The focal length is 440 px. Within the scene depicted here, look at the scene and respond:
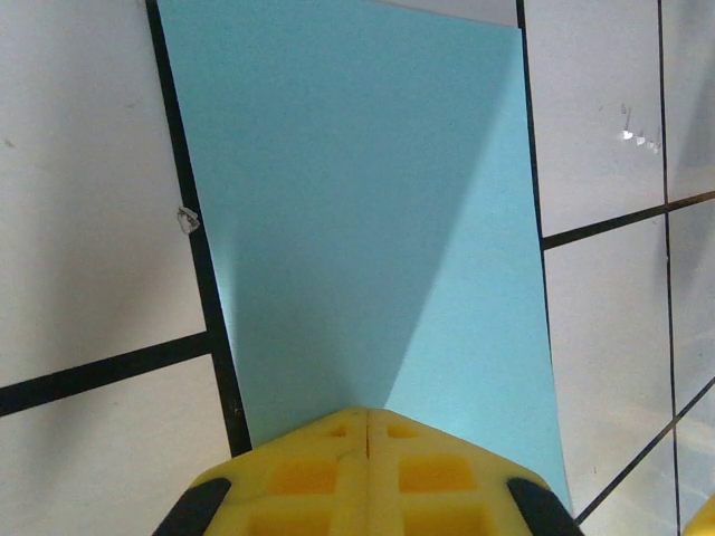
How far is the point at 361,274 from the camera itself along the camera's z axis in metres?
0.094

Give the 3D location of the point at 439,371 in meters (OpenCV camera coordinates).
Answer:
(0.021, 0.025, 0.110)

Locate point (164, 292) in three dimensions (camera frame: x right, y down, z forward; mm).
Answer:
(-31, 3, 71)

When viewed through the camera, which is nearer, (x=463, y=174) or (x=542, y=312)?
(x=463, y=174)

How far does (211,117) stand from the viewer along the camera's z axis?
7.4 cm

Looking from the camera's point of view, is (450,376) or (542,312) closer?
(450,376)

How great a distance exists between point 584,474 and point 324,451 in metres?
0.128

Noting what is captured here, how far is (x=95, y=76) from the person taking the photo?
64 millimetres

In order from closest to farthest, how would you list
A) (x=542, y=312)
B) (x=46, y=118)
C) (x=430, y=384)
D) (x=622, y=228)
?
(x=46, y=118)
(x=430, y=384)
(x=542, y=312)
(x=622, y=228)

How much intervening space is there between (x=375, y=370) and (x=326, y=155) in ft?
0.154

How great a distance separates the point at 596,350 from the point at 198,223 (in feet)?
0.475

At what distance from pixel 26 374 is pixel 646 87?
8.50 inches

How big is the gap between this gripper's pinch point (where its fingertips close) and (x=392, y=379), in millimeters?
14

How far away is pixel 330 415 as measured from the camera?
86 millimetres

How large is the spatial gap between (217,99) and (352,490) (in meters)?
0.066

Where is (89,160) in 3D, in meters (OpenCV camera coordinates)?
(-0.039, -0.016, 0.064)

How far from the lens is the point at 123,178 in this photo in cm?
6.7

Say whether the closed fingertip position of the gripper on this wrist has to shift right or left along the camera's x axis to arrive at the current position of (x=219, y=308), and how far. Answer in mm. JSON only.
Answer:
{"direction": "left", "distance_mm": 25}

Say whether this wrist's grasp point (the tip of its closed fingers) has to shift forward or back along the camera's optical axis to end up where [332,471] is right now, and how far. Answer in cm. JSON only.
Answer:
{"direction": "back", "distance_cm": 2.2}

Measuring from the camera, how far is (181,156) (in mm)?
72

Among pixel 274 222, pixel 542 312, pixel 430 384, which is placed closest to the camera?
pixel 274 222

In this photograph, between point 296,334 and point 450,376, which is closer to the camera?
point 296,334

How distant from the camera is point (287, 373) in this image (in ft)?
0.278

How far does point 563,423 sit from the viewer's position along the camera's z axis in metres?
0.146

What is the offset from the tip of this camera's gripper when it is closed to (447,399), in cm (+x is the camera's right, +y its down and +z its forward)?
(2.2, -0.1, 1.8)

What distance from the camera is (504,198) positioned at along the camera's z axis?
0.123 metres

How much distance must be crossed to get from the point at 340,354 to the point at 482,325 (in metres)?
0.046
